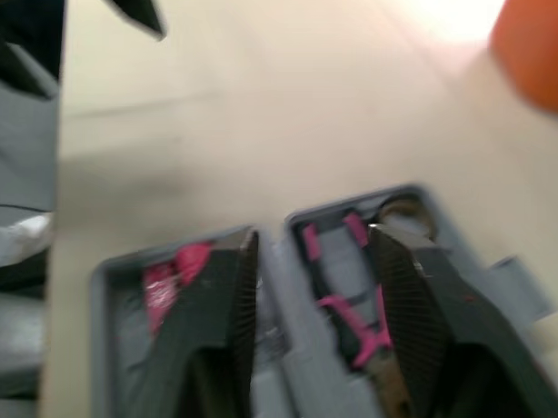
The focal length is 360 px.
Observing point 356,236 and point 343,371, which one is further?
point 356,236

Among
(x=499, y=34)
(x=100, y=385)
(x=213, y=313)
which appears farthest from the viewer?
(x=499, y=34)

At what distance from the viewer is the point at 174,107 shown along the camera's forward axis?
34.4cm

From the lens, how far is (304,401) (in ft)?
0.621

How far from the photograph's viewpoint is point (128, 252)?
25.5cm

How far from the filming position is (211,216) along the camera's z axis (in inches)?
10.78

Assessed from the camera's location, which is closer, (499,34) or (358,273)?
(358,273)

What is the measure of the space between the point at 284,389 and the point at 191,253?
0.332 ft

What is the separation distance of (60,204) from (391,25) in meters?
0.421

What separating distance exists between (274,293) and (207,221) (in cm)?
8.2

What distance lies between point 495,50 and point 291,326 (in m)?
0.394

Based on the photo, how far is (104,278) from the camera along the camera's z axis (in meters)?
0.228

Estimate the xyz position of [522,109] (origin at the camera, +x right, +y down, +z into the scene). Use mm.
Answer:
(249, -102, 357)

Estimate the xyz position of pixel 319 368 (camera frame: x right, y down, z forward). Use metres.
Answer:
(0.023, 0.089, 0.197)

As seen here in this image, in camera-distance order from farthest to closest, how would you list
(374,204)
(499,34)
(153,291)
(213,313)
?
(499,34)
(374,204)
(153,291)
(213,313)

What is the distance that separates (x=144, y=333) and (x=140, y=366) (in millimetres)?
29

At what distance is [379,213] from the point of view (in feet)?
0.869

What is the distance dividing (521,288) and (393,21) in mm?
373

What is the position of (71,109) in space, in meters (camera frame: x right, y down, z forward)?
(-0.199, -0.095, 0.341)

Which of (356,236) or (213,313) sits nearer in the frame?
(213,313)

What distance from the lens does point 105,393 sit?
192mm

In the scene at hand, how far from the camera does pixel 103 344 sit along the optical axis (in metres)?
0.205

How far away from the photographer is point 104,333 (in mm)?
210
